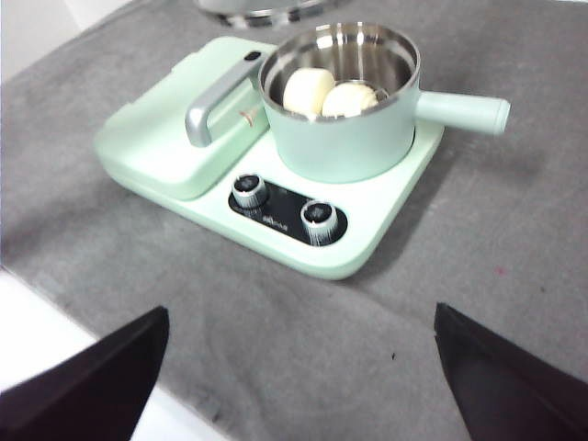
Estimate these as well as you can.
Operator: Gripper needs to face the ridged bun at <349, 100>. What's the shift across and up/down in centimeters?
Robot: right: 4.6 centimetres, up: 3.4 centimetres
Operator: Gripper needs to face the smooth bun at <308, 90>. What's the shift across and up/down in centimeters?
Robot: right: 0.7 centimetres, up: 4.2 centimetres
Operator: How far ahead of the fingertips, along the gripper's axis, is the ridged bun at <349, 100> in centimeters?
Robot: about 31.2 centimetres
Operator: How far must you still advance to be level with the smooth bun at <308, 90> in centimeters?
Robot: about 33.3 centimetres
